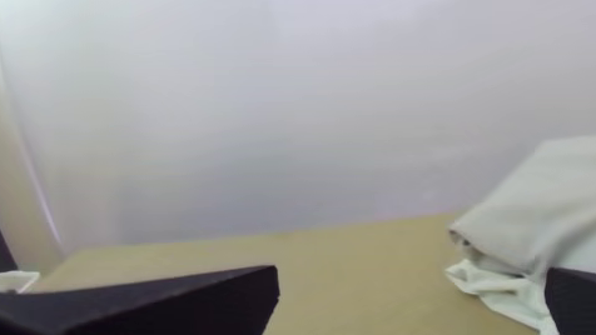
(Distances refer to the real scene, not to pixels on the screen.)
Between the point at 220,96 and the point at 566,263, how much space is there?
64.9 centimetres

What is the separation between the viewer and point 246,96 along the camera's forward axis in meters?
0.761

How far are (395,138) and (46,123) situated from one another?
966mm

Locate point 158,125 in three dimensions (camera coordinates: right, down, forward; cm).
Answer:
(-29.9, -8.6, 87.4)

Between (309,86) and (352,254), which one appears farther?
(309,86)

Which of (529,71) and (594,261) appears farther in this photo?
(529,71)

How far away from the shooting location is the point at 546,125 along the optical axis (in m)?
0.563

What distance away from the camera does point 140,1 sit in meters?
0.792

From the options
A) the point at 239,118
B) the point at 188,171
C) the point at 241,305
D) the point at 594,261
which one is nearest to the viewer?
the point at 241,305

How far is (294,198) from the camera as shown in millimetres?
791

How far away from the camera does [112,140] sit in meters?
0.955

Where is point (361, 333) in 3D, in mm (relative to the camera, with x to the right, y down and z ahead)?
(53, 155, 379)

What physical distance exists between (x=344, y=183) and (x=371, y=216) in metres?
0.075

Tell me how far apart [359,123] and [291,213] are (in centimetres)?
22.5

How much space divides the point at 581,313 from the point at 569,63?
58.3 centimetres

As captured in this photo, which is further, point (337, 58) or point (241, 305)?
point (337, 58)

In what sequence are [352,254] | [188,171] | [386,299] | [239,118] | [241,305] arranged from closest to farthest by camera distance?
[241,305] < [386,299] < [352,254] < [239,118] < [188,171]

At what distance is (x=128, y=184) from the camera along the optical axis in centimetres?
97.8

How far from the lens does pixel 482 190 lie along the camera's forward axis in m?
0.638

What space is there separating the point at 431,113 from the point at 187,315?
614 mm

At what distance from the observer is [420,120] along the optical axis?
646 millimetres

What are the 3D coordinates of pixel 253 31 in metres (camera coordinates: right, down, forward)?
(-0.084, -0.229, 0.712)

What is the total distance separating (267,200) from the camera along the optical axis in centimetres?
81.8
